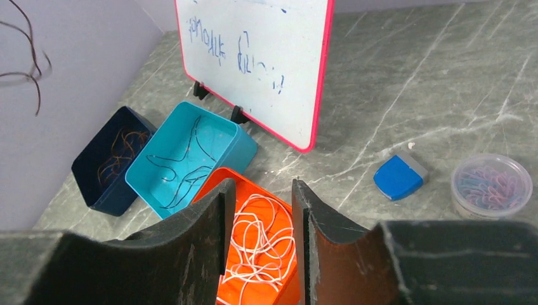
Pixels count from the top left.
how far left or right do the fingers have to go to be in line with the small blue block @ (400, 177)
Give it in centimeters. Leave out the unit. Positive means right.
15.2
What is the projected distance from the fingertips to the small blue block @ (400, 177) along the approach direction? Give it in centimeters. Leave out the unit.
10.1
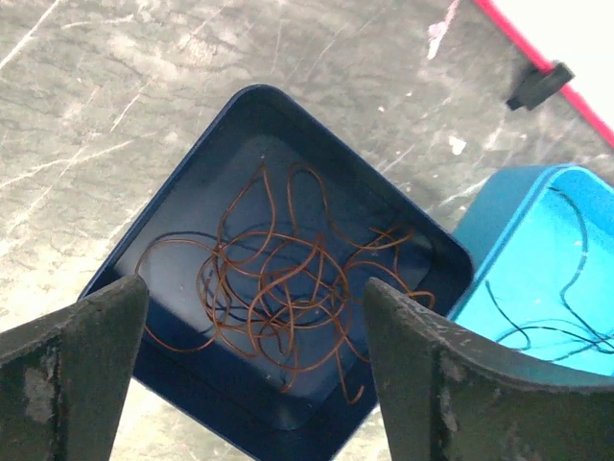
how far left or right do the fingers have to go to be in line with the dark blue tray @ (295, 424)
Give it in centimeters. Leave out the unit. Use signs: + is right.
2.5
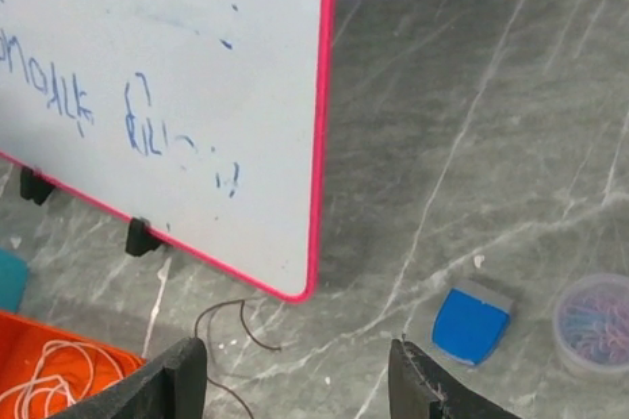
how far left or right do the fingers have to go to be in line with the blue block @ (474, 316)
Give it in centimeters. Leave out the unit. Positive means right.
11.0
